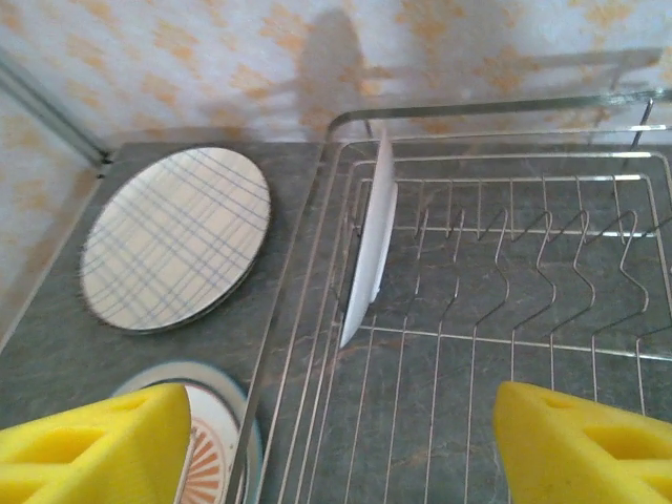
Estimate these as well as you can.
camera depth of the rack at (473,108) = 0.368 metres
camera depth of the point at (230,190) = 0.515 metres
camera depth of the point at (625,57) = 0.354 metres
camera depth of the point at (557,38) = 0.354 metres
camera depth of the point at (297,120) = 0.526 metres
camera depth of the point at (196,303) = 0.443 metres
